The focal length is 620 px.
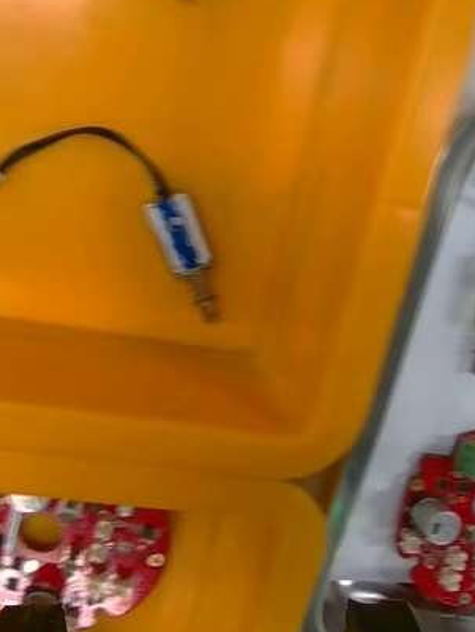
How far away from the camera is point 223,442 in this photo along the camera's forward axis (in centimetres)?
19.3

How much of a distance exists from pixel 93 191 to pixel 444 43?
12.6cm

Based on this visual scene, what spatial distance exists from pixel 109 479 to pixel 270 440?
5.2 cm

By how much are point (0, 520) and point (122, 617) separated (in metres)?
0.08

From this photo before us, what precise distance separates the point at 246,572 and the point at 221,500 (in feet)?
0.17

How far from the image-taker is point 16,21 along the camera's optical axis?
206mm

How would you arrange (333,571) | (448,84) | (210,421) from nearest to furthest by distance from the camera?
1. (448,84)
2. (210,421)
3. (333,571)

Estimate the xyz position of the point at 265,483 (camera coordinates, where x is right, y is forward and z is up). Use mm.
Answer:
(9, 200, -54)

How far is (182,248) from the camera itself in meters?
0.23

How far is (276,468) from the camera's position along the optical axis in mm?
200

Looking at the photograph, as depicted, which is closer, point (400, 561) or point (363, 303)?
point (363, 303)

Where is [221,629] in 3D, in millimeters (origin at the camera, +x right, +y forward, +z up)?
(-7, 253, -130)

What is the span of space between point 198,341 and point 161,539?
8.6cm

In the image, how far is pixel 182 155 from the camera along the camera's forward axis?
9.05 inches

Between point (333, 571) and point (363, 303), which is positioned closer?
point (363, 303)

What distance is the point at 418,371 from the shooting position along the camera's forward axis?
27.5cm

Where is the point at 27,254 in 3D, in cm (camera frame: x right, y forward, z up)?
(-7.9, 22.9, 2.3)

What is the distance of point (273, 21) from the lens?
0.22 meters

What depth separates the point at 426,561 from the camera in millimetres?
293

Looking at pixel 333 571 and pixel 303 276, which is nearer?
pixel 303 276

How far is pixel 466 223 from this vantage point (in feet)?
0.85

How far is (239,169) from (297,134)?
2.5 centimetres

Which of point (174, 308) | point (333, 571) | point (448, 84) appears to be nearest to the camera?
point (448, 84)
